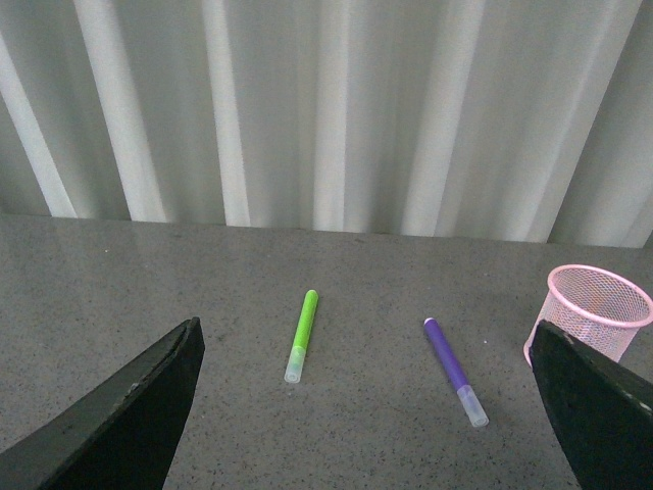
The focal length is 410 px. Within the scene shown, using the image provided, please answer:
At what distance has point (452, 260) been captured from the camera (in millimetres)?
609

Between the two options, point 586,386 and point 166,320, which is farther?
point 166,320

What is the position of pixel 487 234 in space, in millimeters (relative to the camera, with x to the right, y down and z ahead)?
(283, -29, 714)

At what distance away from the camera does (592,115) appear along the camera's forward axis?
55.2 centimetres

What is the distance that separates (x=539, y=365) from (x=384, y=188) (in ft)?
1.90

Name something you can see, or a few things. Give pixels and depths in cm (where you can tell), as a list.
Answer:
- purple pen (454, 370): 41.0 cm
- pink cup (597, 312)
- green marker (302, 334): 44.3 cm

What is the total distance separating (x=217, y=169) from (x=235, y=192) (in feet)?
0.17

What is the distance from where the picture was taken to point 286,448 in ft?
1.12

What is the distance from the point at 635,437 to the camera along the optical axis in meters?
0.07

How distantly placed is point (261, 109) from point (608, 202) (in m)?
0.55

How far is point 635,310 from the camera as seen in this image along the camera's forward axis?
0.40 m

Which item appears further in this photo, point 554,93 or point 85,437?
point 554,93

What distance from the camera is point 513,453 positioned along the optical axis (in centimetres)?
34.8

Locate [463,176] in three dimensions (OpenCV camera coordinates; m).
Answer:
(0.208, -0.113, 0.616)

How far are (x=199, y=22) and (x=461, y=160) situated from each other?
0.40 meters

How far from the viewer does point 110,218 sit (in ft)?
2.36

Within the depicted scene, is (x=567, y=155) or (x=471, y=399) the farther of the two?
(x=567, y=155)

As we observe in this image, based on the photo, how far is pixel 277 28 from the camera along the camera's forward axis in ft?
1.73
